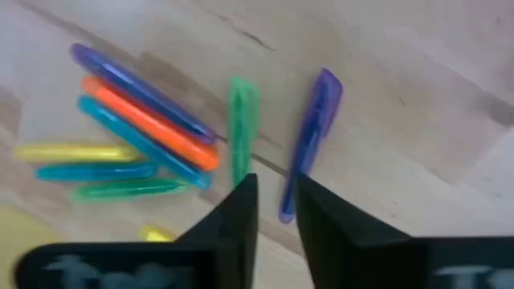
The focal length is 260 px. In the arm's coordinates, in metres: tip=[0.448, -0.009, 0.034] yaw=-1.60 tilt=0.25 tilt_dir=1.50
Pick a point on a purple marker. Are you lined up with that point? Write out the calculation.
Purple marker: at (309, 144)
Spot straight below the gripper: (292, 154)
Offset right in the picture ≈ 0.009 m
Offset up in the picture ≈ 0.006 m
Picture right, in the arm's axes = (cos(yaw), sin(yaw)) = (cos(-1.60), sin(-1.60)) = (-0.029, -1.000)
Picture up, in the arm's axes = (-sin(yaw), cos(yaw)) = (1.000, -0.029)
Move = offset right × picture right + offset up × picture up = 0.009 × (-0.029, -1.000) + 0.006 × (1.000, -0.029) = (0.006, -0.009) m
New position = tip + move = (0.448, -0.009) + (0.006, -0.009) = (0.454, -0.018) m
Distance to move = √(0.006² + (-0.009)²) = 0.011 m
Lined up (within 0.02 m)? 0.011 < 0.02, so yes
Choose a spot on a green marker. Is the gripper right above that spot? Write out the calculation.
Green marker: at (240, 128)
Spot straight below the gripper: (292, 154)
Offset right in the picture ≈ -0.028 m
Offset up in the picture ≈ 0.013 m
Picture right, in the arm's axes = (cos(yaw), sin(yaw)) = (cos(-1.60), sin(-1.60)) = (-0.029, -1.000)
Picture up, in the arm's axes = (-sin(yaw), cos(yaw)) = (1.000, -0.029)
Move = offset right × picture right + offset up × picture up = -0.028 × (-0.029, -1.000) + 0.013 × (1.000, -0.029) = (0.014, 0.028) m
New position = tip + move = (0.448, -0.009) + (0.014, 0.028) = (0.462, 0.019) m
Distance to move = √(0.014² + 0.028²) = 0.031 m
Lined up (within 0.02 m)? 0.031 ≥ 0.02, so no
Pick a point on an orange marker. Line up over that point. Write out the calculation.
Orange marker: at (152, 124)
Spot straight below the gripper: (292, 154)
Offset right in the picture ≈ -0.076 m
Offset up in the picture ≈ 0.014 m
Picture right, in the arm's axes = (cos(yaw), sin(yaw)) = (cos(-1.60), sin(-1.60)) = (-0.029, -1.000)
Picture up, in the arm's axes = (-sin(yaw), cos(yaw)) = (1.000, -0.029)
Move = offset right × picture right + offset up × picture up = -0.076 × (-0.029, -1.000) + 0.014 × (1.000, -0.029) = (0.016, 0.076) m
New position = tip + move = (0.448, -0.009) + (0.016, 0.076) = (0.464, 0.067) m
Distance to move = √(0.016² + 0.076²) = 0.078 m
Already lined up (within 0.02 m)? 0.078 ≥ 0.02, so no
